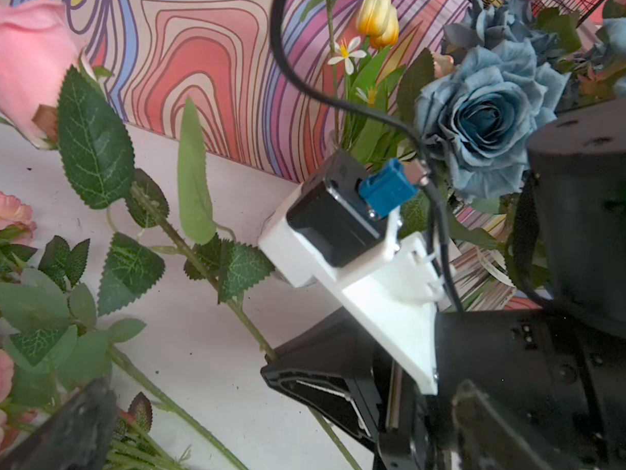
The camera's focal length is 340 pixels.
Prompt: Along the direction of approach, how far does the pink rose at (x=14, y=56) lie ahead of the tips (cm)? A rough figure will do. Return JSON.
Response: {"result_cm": 9}

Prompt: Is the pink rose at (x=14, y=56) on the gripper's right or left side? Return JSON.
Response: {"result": "left"}

